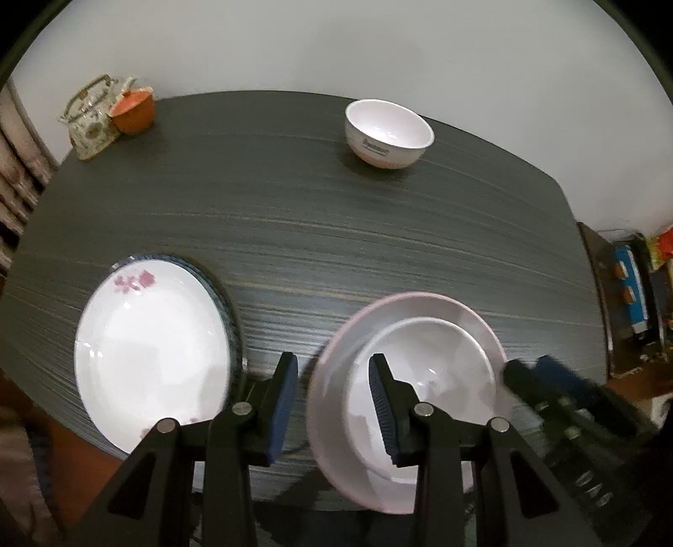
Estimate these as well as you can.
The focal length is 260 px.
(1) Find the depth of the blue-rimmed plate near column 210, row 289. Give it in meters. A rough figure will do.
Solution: 0.18
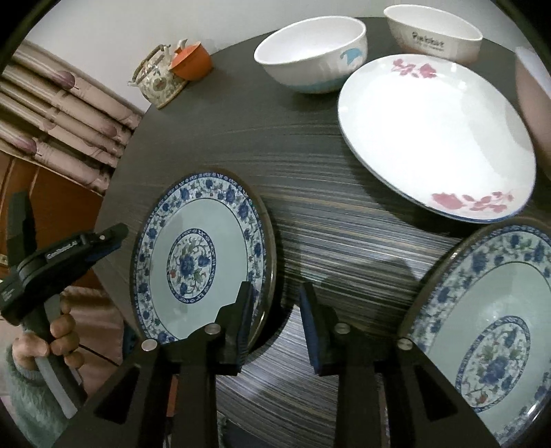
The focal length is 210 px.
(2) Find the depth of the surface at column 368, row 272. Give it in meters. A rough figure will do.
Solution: 0.12
